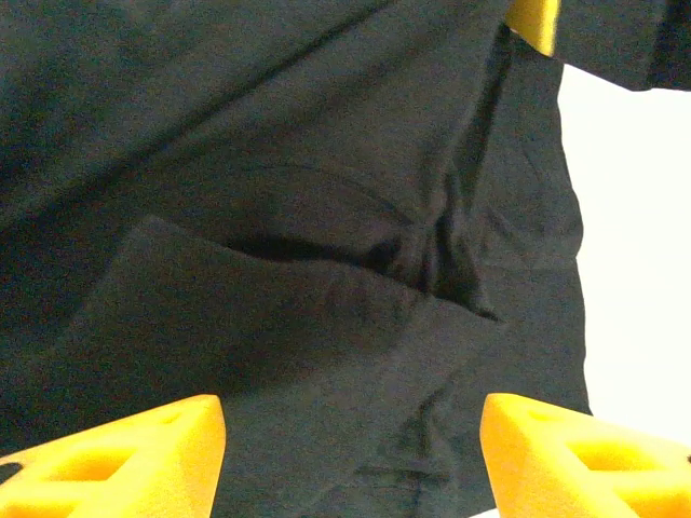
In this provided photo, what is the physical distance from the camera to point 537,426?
0.074 meters

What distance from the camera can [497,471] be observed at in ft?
0.283

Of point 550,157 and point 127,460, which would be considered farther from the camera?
point 550,157

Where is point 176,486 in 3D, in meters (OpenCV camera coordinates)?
(-0.029, 0.039, 0.071)

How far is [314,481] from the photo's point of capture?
14.4 cm

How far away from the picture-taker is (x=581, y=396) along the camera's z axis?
0.223 metres

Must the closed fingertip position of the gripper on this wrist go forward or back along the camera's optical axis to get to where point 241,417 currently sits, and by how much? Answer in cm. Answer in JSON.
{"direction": "forward", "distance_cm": 4.2}

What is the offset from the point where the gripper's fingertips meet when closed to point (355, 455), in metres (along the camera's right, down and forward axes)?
(0.002, 0.035, 0.056)

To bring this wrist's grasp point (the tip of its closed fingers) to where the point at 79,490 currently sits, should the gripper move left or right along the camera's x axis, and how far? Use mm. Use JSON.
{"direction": "left", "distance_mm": 39}

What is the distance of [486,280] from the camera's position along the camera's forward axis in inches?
8.33

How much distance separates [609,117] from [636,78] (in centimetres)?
12.5

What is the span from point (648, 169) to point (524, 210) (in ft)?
0.323

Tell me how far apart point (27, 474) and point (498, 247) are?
0.660ft

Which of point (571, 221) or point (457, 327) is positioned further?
point (571, 221)

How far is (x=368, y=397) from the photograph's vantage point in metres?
0.151

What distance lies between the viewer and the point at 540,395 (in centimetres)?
21.5

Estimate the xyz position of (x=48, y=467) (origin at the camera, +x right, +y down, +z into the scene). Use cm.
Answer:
(-4.5, 3.2, 6.4)

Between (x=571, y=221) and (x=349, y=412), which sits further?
(x=571, y=221)

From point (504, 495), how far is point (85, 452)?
3.04 inches

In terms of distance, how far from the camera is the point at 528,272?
22.0cm

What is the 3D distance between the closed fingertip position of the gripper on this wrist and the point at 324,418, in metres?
0.054

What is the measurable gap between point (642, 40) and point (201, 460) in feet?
0.567

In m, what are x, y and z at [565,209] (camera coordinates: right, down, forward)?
(0.119, -0.026, 0.230)

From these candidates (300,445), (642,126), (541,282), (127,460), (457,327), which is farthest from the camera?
(642,126)

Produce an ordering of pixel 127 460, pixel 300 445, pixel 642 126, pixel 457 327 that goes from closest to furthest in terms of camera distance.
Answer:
pixel 127 460 → pixel 300 445 → pixel 457 327 → pixel 642 126

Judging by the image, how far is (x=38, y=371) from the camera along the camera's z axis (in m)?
0.118
